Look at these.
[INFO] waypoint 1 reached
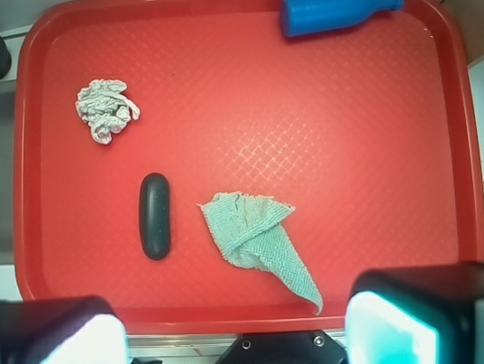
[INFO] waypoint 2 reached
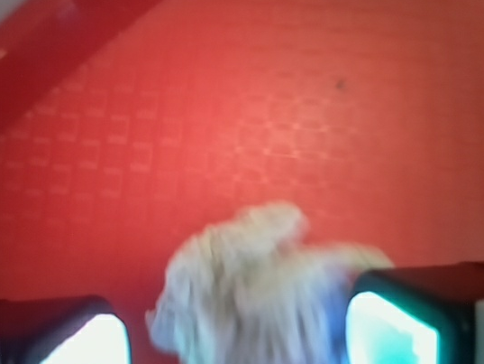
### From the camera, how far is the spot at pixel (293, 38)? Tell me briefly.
The spot at pixel (293, 38) sits about 4.6 inches away.

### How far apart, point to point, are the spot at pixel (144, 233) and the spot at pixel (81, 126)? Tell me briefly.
It's about 1.9 inches.

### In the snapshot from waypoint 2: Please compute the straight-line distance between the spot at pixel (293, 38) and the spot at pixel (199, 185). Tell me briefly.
The distance is about 2.7 inches.

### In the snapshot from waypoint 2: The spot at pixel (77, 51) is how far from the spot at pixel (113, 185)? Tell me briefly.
Best guess: 2.2 inches.

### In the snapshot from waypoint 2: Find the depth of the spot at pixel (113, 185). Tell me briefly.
Its depth is about 4.4 inches.

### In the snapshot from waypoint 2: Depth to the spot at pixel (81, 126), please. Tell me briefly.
Somewhere near 4.5 inches.

